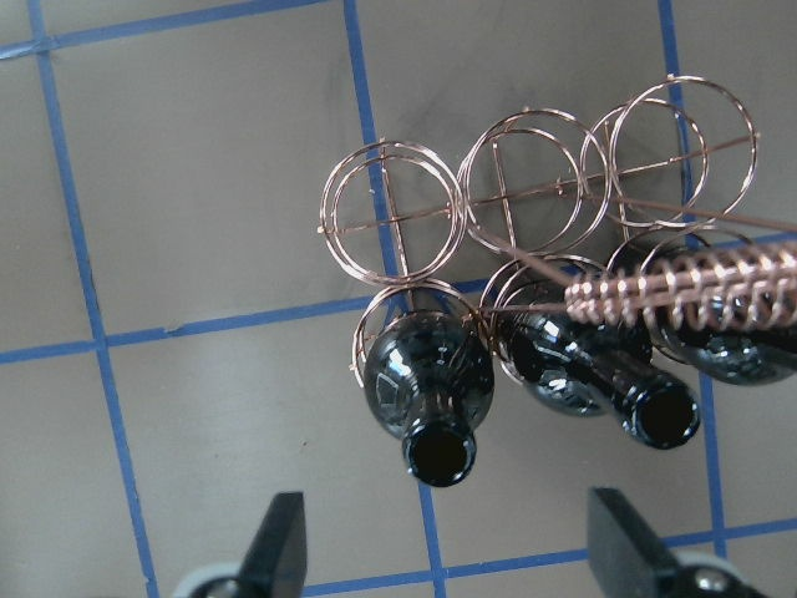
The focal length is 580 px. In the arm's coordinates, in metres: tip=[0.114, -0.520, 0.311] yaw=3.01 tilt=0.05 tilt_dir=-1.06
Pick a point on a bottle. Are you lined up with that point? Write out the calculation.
Bottle: at (427, 374)
Where the gripper would land: (438, 450)
Gap right in the image ≈ -0.003 m
Gap up in the image ≈ 0.018 m
Image right, in the arm's axes = (cos(yaw), sin(yaw)) = (cos(3.01), sin(3.01)) = (-0.991, 0.131)
Image up, in the arm's axes = (-sin(yaw), cos(yaw)) = (-0.131, -0.991)
Move = gap right × image right + gap up × image up = -0.003 × (-0.991, 0.131) + 0.018 × (-0.131, -0.991) = (0.001, -0.018) m
Goal = tip + move = (0.114, -0.520) + (0.001, -0.018) = (0.115, -0.538) m
Distance to move = √(0.001² + (-0.018)²) = 0.018 m
Lined up (within 0.02 m)? 0.018 < 0.02, so yes
